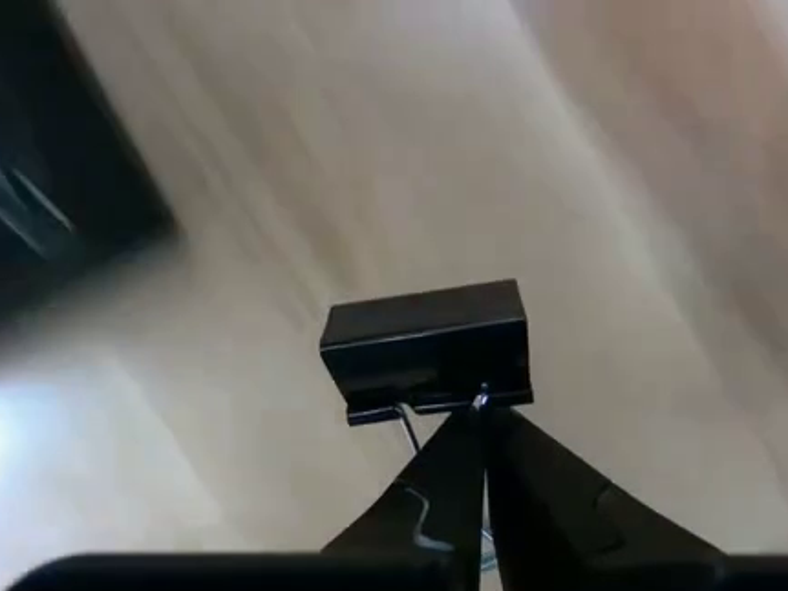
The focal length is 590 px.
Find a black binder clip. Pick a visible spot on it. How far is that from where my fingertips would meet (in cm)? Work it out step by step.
Where the fingertips would meet: at (495, 438), depth ≈ 11.0 cm
Black binder clip: at (426, 348), depth ≈ 9.8 cm
Forward = object depth − fingertip depth = 9.8 − 11.0 = -1.2 cm
Right of the fingertips ≈ -1.2 cm
Down from the fingertips ≈ -1.7 cm
Total distance = √(forward² + right² + down²) = √((-1.2)² + (-1.2)² + (-1.7)²) = 2.4 cm
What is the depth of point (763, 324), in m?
0.120
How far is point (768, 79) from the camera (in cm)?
11.3
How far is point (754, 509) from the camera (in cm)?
12.6
